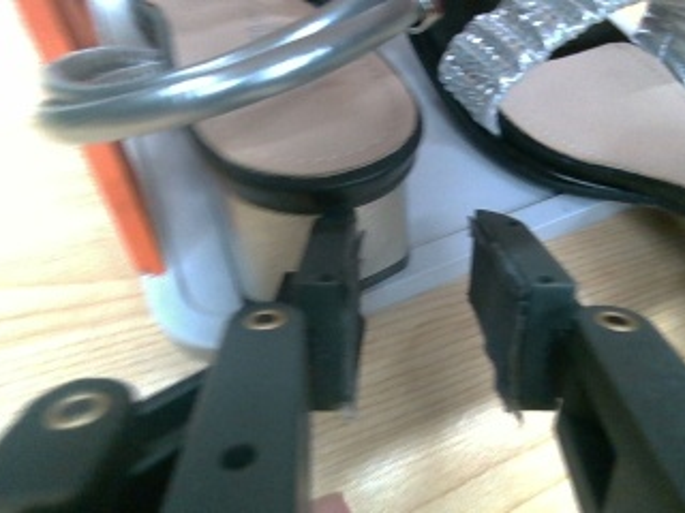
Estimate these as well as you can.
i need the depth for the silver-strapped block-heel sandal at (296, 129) 9.9 cm
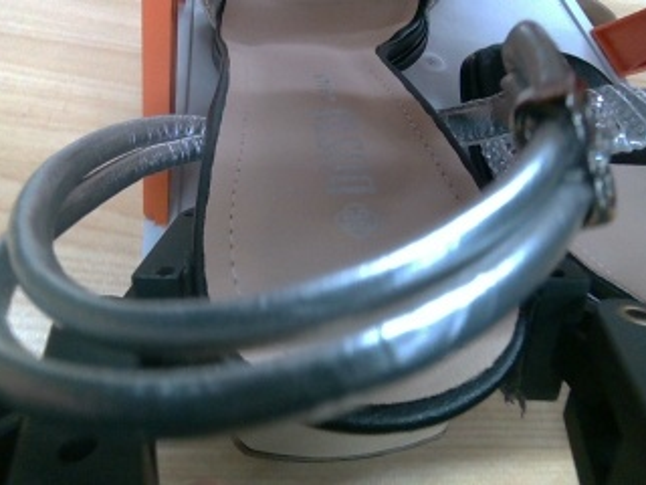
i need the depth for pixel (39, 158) 14.1 cm
